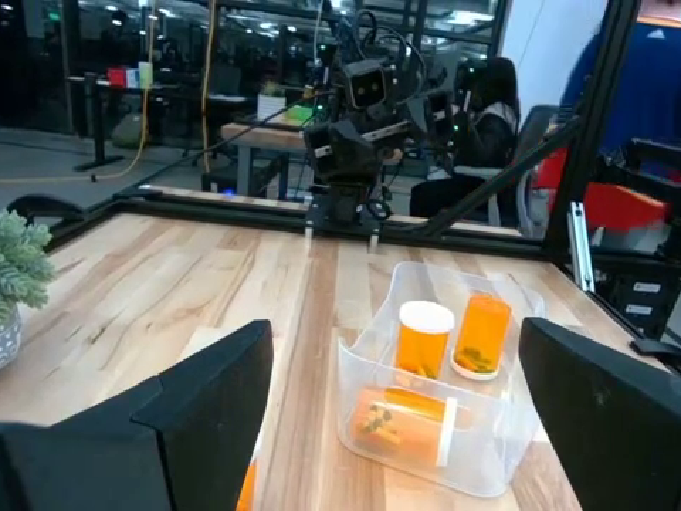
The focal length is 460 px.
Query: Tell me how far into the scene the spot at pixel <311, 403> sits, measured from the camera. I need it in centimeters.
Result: 38.0 cm, roughly.
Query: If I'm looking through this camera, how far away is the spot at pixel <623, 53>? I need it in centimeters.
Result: 66.8 cm.
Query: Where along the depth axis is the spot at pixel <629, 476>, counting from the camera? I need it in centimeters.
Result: Around 6.7 cm.
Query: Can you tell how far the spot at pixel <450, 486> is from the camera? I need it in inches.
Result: The depth is 12.2 in.
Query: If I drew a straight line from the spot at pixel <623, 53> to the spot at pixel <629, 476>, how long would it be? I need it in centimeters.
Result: Straight line: 78.7 cm.
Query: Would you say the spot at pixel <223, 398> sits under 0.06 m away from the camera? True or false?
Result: false
